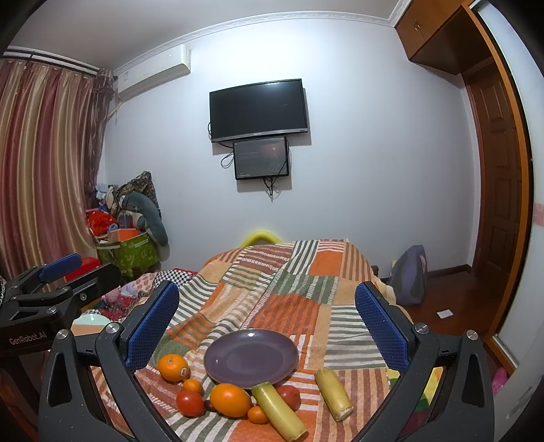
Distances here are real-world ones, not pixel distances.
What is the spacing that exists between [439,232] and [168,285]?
208.3 centimetres

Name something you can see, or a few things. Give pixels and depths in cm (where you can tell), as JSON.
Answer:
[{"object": "empty purple plate", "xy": [250, 354], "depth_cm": 39.0}, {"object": "red tomato", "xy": [190, 403]}, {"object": "bag", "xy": [409, 274], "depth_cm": 125.6}]

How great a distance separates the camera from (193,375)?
1.064 ft

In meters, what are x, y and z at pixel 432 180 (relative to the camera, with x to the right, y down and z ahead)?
(1.407, -0.381, 1.340)

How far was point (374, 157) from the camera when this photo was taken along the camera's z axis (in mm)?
1394

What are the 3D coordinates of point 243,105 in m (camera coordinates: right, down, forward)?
(-0.169, -0.900, 1.382)

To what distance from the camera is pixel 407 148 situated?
52.27 inches

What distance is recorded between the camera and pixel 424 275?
47.58 inches

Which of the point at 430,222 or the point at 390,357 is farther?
the point at 430,222

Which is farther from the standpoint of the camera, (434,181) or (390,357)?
(434,181)

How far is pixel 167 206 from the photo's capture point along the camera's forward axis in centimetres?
171.9

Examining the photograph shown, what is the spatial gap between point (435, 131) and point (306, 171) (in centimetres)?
125.9

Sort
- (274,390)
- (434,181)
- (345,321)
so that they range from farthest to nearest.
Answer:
1. (434,181)
2. (345,321)
3. (274,390)

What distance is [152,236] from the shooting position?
65.06 inches

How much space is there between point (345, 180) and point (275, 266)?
3.287 feet

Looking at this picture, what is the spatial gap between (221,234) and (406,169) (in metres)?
1.61

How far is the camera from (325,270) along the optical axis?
2.416 ft

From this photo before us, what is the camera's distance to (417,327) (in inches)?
2.50
